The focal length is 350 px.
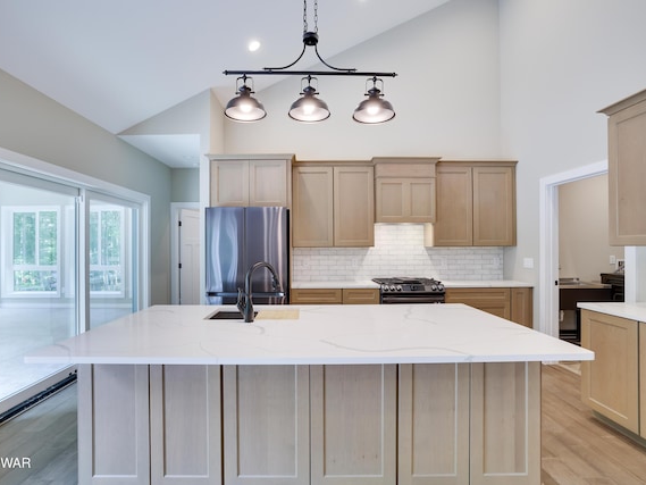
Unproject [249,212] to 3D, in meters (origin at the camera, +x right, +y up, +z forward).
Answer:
(-0.78, 0.31, 3.64)

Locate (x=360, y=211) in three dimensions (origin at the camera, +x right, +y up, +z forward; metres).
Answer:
(0.45, 0.37, 4.25)

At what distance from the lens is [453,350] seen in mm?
1472

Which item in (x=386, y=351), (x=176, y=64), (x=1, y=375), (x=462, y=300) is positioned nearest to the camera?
(x=386, y=351)

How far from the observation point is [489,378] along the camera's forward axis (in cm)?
172

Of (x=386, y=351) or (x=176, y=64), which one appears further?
(x=176, y=64)

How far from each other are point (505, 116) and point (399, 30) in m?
1.80

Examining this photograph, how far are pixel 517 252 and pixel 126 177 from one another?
486cm

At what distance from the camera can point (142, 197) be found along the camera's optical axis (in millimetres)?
4501

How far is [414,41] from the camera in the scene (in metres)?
4.66

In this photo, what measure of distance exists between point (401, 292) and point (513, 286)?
4.34 feet

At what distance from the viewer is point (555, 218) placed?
390cm

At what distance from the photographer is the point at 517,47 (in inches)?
171

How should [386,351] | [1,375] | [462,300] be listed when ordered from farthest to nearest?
1. [462,300]
2. [1,375]
3. [386,351]

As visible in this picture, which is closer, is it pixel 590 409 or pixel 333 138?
pixel 590 409

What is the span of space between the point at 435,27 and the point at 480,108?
1223mm

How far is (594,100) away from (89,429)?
456 centimetres

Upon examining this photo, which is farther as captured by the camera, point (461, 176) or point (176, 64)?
point (461, 176)

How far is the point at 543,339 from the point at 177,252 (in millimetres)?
5021

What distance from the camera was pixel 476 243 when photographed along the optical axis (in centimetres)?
440

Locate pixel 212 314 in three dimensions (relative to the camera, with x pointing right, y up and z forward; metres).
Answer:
(-0.72, -0.47, 2.24)

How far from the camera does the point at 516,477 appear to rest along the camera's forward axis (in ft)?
5.67

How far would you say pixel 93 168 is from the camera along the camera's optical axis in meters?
3.43
